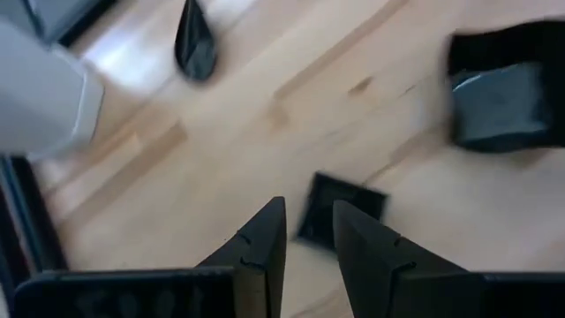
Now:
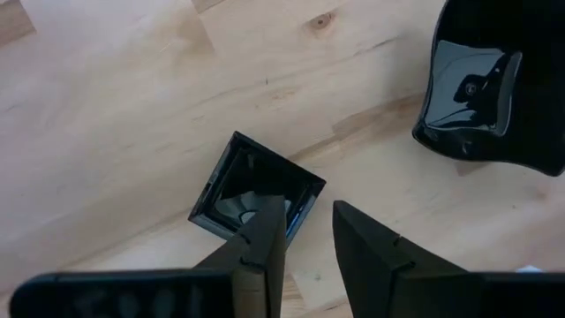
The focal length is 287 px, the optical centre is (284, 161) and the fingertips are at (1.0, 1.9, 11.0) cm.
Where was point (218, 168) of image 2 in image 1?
[309, 200]
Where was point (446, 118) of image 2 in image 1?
[483, 127]
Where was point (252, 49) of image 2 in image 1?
[318, 114]
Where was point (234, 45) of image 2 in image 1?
[305, 115]
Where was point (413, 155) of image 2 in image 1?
[465, 162]
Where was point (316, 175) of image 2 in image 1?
[384, 190]
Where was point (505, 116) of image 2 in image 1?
[539, 114]
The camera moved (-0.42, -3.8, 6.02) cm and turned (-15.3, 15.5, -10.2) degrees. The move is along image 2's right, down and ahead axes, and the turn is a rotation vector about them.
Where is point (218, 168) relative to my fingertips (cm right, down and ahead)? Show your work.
In image 1: (309, 200)
Lens distortion: small
Corrected for the turn = (309, 200) rotated by (15.3, -15.5, 10.2) degrees = (230, 120)
Disparity in y = 120 - 168 = -48 px
Pixels from centre = 120 - 161 = -41 px
Depth = (focal length * move down - pixels from centre * move ahead) / disparity = (287 * (-3.8) - (-41) * 6.02) / (-48) = (-1090.6 - (-246.82)) / (-48) = -843.78 / (-48) = 17.6 cm
Right of the camera = (x - centre x) * depth / focal length = (218 - 284) * 17.6 / 287 = -4.0 cm
Down from the camera = (y - centre y) * depth / focal length = (168 - 161) * 17.6 / 287 = 0.4 cm
Offset = (right, down, depth) - fingertips = (-4.0, 0.4, 17.6) - (1.0, 1.9, 11.0) = (-5.0, -1.5, 6.6) cm
Between the fingers? no
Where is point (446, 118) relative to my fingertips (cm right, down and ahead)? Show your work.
In image 1: (483, 127)
Lens distortion: small
Corrected for the turn = (483, 127) rotated by (15.3, -15.5, 10.2) degrees = (400, 83)
Disparity in x = 400 - 446 = -46 px
Pixels from centre = 400 - 284 = 116 px
Depth = (focal length * move right - pixels from centre * move ahead) / disparity = (287 * (-0.42) - 116 * 6.02) / (-46) = (-120.54 - 698.32) / (-46) = -818.86 / (-46) = 17.8 cm
Right of the camera = (x - centre x) * depth / focal length = (446 - 284) * 17.8 / 287 = 10.0 cm
Down from the camera = (y - centre y) * depth / focal length = (118 - 161) * 17.8 / 287 = -2.7 cm
Offset = (right, down, depth) - fingertips = (10.0, -2.7, 17.8) - (1.0, 1.9, 11.0) = (9.0, -4.6, 6.8) cm
Between the fingers? no
